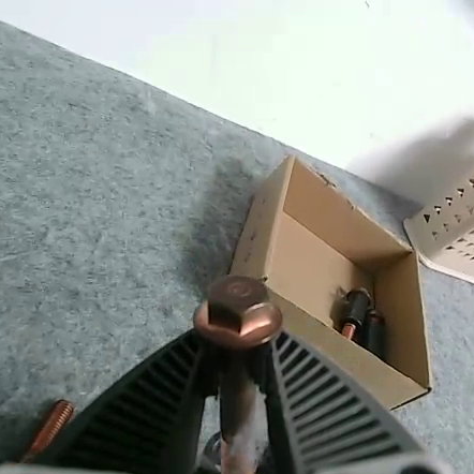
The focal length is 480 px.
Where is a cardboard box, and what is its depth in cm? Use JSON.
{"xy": [313, 247], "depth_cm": 43.5}
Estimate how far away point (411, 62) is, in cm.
46.4
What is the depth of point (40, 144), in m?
0.31
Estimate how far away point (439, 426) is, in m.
0.40
